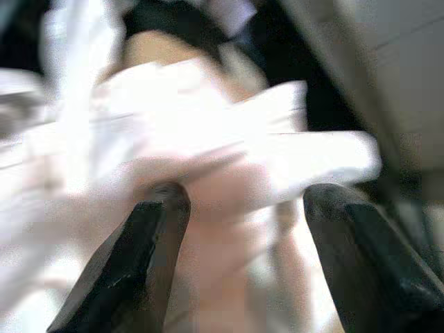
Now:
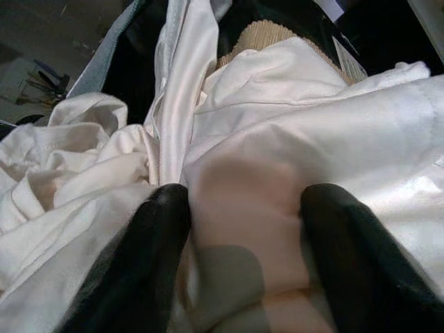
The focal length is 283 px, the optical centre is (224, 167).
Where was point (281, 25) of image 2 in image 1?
[172, 39]
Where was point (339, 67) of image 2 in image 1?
[234, 76]
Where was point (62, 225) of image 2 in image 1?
out of view
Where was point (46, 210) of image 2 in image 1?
out of view
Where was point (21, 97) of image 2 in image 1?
out of view
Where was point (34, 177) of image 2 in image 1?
out of view
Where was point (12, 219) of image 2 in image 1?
out of view
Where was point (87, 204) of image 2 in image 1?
out of view
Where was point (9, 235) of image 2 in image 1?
out of view
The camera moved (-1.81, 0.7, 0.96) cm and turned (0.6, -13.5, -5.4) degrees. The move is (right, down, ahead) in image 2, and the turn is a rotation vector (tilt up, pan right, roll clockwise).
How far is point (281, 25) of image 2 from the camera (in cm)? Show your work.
Match in image 1: (172, 39)
Lens distortion: small
Corrected for the turn = (172, 39) rotated by (-0.6, 13.5, 5.4) degrees = (251, 43)
Parallax in x = 251 - 281 = -30 px
Pixels from centre = 251 - 224 = 27 px
Depth = (focal length * move right - pixels from centre * move ahead) / parallax = (283 * (-1.81) - 27 * 0.96) / (-30) = (-512.23 - 25.92) / (-30) = -538.15 / (-30) = 17.9 cm
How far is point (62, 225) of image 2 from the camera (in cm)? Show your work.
Match in image 1: out of view, so can't triangulate
Depth by eye: about 11.0 cm
